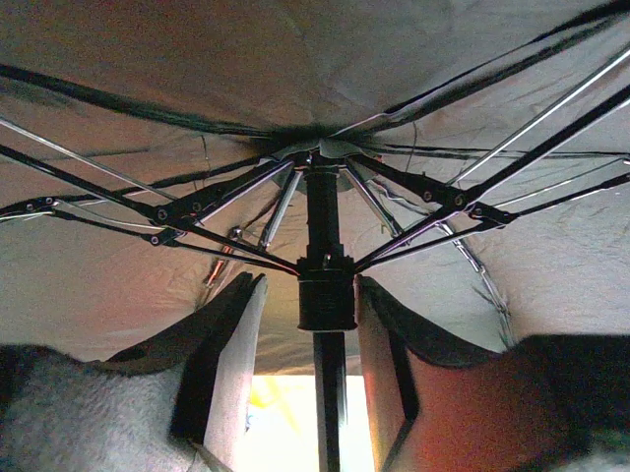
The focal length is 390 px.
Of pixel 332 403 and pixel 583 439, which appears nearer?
pixel 583 439

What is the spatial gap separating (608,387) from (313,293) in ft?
0.348

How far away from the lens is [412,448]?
2.95 inches

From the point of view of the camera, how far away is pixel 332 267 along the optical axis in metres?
0.137

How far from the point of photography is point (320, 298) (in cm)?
13.4

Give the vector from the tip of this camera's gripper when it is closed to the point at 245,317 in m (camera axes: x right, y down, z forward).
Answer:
(-0.020, 0.008, -0.022)

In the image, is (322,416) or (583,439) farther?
(322,416)

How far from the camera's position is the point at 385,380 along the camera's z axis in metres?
0.097

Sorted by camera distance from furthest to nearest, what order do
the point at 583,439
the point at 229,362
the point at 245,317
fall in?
the point at 245,317
the point at 229,362
the point at 583,439

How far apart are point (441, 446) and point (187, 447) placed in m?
0.046

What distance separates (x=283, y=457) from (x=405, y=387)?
2.312 feet

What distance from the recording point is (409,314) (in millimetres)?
103

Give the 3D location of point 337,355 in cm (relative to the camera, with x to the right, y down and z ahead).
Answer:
(0.8, 4.2, 13.9)

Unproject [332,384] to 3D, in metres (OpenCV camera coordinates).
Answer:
(0.006, 0.052, 0.136)

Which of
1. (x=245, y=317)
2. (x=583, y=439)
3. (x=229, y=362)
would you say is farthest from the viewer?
(x=245, y=317)

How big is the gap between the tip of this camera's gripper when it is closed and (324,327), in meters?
0.022

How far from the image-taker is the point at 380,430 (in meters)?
0.104

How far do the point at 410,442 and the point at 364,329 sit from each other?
0.187ft

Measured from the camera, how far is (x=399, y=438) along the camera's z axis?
0.270ft

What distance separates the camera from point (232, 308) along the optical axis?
4.34 inches

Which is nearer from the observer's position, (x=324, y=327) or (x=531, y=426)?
(x=531, y=426)

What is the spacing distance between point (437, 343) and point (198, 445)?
53 millimetres

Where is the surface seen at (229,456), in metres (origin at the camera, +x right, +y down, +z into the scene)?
(-0.023, 0.060, 0.104)

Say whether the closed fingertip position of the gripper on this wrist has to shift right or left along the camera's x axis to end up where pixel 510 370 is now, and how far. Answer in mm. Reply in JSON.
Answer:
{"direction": "right", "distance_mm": 25}

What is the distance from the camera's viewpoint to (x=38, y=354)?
0.039 meters

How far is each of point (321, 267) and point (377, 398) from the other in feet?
0.156
